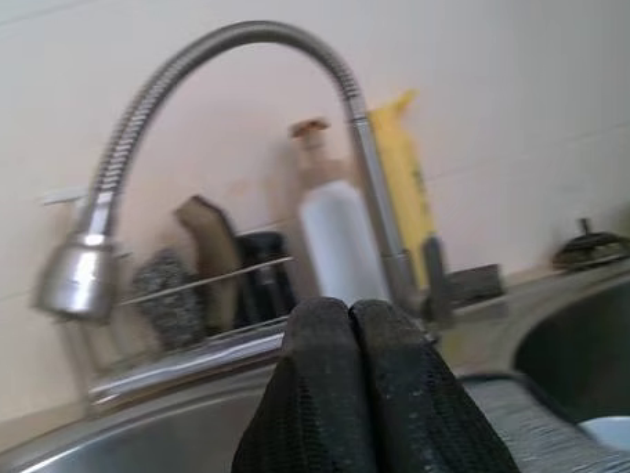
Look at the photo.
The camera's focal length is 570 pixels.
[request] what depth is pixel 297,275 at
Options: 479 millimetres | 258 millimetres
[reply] 479 millimetres
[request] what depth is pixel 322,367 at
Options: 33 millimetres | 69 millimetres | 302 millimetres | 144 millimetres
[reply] 69 millimetres
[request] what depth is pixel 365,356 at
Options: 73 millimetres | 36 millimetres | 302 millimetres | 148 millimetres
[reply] 73 millimetres
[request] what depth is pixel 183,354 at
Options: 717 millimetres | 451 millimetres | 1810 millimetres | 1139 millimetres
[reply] 451 millimetres
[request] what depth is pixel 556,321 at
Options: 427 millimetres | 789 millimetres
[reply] 427 millimetres
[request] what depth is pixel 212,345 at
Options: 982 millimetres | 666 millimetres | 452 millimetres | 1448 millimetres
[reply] 452 millimetres
